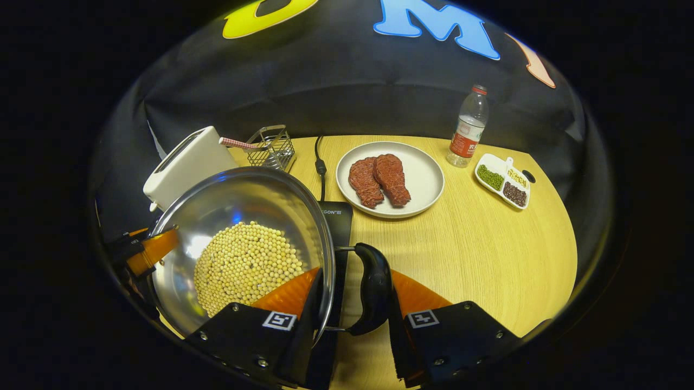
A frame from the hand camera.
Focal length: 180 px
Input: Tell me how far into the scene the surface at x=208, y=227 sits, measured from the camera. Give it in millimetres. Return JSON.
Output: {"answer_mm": 195}
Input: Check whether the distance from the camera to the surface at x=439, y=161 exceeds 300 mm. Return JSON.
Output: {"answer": true}
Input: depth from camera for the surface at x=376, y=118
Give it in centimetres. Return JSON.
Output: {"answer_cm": 42.8}
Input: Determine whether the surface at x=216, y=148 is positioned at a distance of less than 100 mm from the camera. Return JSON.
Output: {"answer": false}
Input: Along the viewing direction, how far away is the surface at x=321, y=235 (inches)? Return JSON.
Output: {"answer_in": 5.0}
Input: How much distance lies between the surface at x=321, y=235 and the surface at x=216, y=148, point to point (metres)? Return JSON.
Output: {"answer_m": 0.350}
